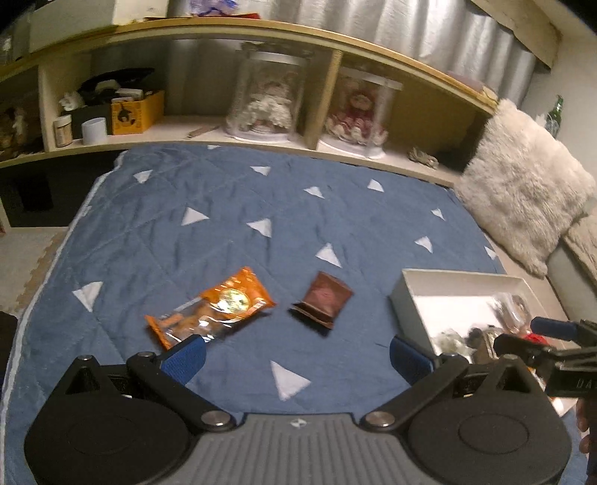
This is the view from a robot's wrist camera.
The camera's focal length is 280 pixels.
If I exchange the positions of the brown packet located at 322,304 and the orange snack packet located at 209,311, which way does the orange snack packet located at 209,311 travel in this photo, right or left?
right

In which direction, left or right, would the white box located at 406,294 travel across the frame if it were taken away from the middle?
right

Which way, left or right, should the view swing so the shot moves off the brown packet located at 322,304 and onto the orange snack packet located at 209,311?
left

